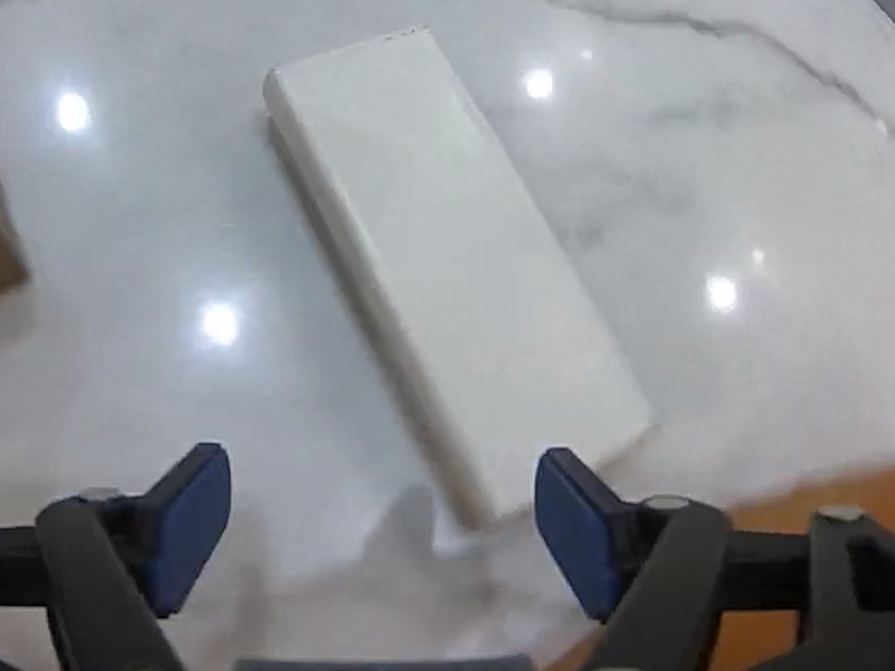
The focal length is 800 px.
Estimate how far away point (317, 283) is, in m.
0.256
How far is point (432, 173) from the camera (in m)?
0.242
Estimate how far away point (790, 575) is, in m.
0.080
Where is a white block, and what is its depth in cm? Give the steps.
Pixel: (508, 361)
Edge pixels: (366, 306), (544, 220)
Size in the image = √((544 − 366)² + (306 − 220)²) = 198 px
True size ≈ 6.1 cm
Distance = focal length × true size / size in the image = 800 × 6.1 / 198 = 24.6 cm
